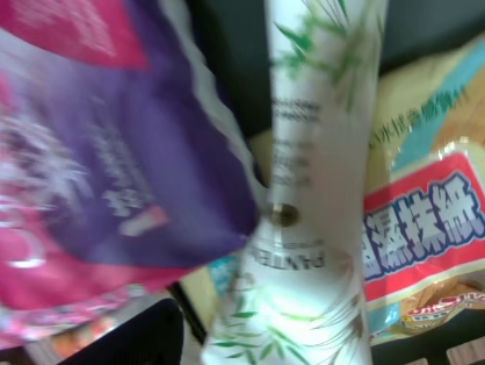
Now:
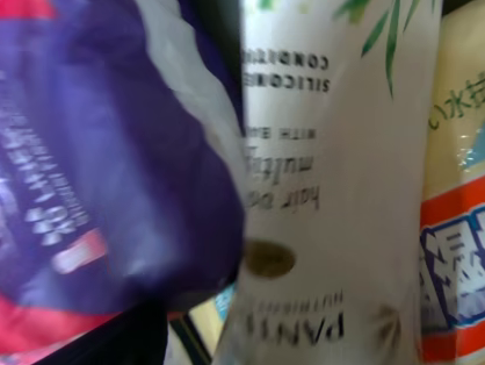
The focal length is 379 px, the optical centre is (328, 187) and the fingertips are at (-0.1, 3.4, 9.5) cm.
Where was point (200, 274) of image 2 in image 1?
[229, 236]
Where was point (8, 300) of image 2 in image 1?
[77, 259]
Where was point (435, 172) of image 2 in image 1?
[372, 176]
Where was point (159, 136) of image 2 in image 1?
[204, 144]
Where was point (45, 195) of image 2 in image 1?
[121, 182]
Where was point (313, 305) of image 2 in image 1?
[306, 245]
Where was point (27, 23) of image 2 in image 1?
[128, 73]
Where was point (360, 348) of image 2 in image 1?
[332, 274]
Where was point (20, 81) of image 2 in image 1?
[117, 108]
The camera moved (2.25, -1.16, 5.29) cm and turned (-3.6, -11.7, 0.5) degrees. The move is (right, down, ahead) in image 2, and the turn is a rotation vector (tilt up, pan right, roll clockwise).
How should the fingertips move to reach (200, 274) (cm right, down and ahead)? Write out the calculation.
Same point in image 1: (229, 236)
Lens distortion: small
Corrected for the turn = (229, 236) rotated by (3.6, 11.7, -0.5) degrees = (309, 211)
Parallax in x = 309 - 200 = 109 px
Pixels from centre = 309 - 328 = -19 px
Depth = (focal length * move right - pixels from centre * move ahead) / parallax = (379 * 2.25 - (-19) * 5.29) / 109 = (852.75 - (-100.51)) / 109 = 953.26 / 109 = 8.7 cm
Right of the camera = (x - centre x) * depth / focal length = (200 - 328) * 8.7 / 379 = -2.9 cm
Down from the camera = (y - centre y) * depth / focal length = (274 - 187) * 8.7 / 379 = 2.0 cm
From the fingertips = (right, down, depth) - fingertips = (-2.9, 2.0, 8.7) - (-0.1, 3.4, 9.5) = (-2.8, -1.4, -0.8) cm
Would the fingertips close on that exact spot? maybe
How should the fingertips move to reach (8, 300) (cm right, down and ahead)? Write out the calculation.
Same point in image 1: (77, 259)
Lens distortion: small
Corrected for the turn = (77, 259) rotated by (3.6, 11.7, -0.5) degrees = (178, 230)
Parallax in x = 178 - 8 = 170 px
Pixels from centre = 178 - 328 = -150 px
Depth = (focal length * move right - pixels from centre * move ahead) / parallax = (379 * 2.25 - (-150) * 5.29) / 170 = (852.75 - (-793.5)) / 170 = 1646.25 / 170 = 9.7 cm
Right of the camera = (x - centre x) * depth / focal length = (8 - 328) * 9.7 / 379 = -8.2 cm
Down from the camera = (y - centre y) * depth / focal length = (300 - 187) * 9.7 / 379 = 2.9 cm
From the fingertips = (right, down, depth) - fingertips = (-8.2, 2.9, 9.7) - (-0.1, 3.4, 9.5) = (-8.1, -0.5, 0.2) cm
Would the fingertips close on that exact spot? no
